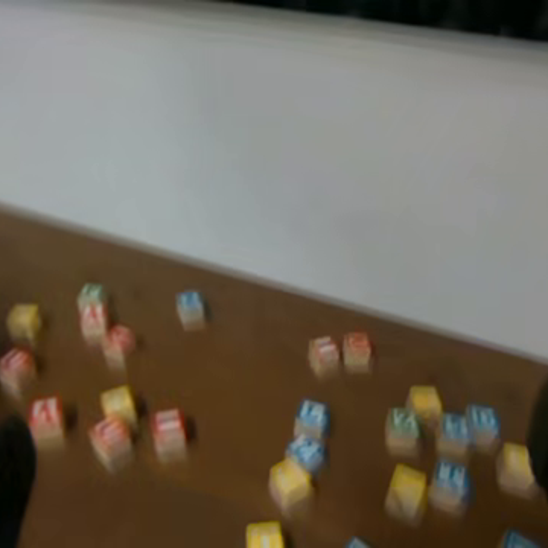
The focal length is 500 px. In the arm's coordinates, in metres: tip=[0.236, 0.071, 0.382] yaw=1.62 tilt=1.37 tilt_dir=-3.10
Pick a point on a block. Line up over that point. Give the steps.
Block: pixel (408, 484)
Spot straight below the gripper: below the picture
Gap right in the picture ≈ 0.138 m
Gap up in the picture ≈ 0.209 m
Picture right, in the arm's axes = (cos(yaw), sin(yaw)) = (cos(1.62), sin(1.62)) = (-0.049, 0.999)
Picture up, in the arm's axes = (-sin(yaw), cos(yaw)) = (-0.999, -0.049)
Move = gap right * picture right + gap up * picture up = 0.138 * (-0.049, 0.999) + 0.209 * (-0.999, -0.049) = (-0.216, 0.128) m
Target = tip + move = (0.236, 0.071) + (-0.216, 0.128) = (0.020, 0.199) m
Length of the move = sqrt((-0.216)^2 + 0.128^2) = 0.251 m
Lined up to begin with (within 0.02 m)? 0.251 >= 0.02, so no
